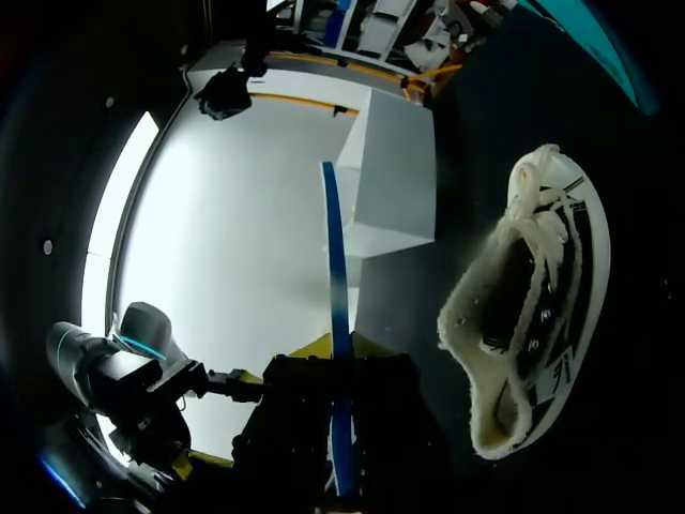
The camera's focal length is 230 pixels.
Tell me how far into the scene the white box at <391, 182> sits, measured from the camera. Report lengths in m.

The camera is 0.34 meters from the white box at <391, 182>.

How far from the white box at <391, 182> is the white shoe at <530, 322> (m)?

I get 0.30 meters.

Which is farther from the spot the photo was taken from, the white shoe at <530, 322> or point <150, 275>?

Point <150, 275> sits farther back.

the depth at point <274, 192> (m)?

1.54 meters.

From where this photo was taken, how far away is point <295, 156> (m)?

1.59 meters, roughly.

